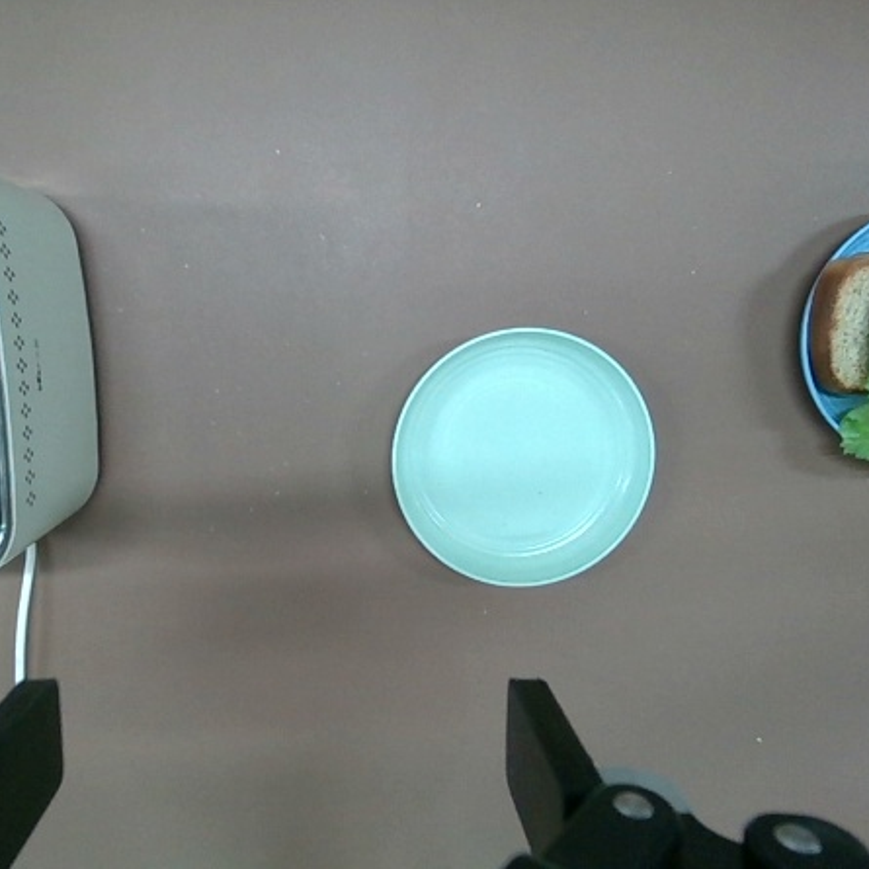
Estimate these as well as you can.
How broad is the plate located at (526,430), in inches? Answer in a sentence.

The plate located at (526,430) is roughly 7.8 in across.

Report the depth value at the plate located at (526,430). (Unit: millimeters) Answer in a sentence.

The plate located at (526,430) is at a depth of 587 mm.

